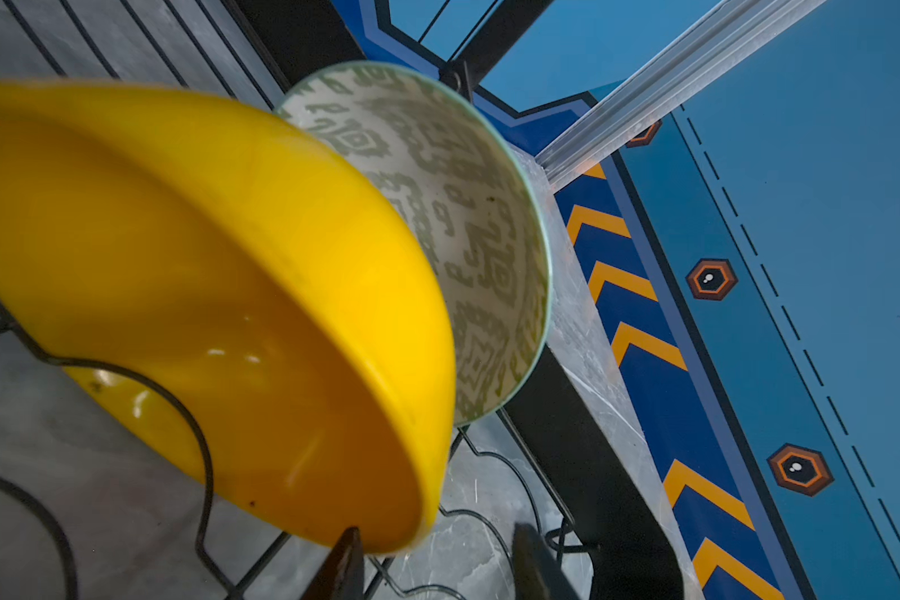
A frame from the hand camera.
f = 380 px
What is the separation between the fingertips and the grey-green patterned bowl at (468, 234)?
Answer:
8.7 cm
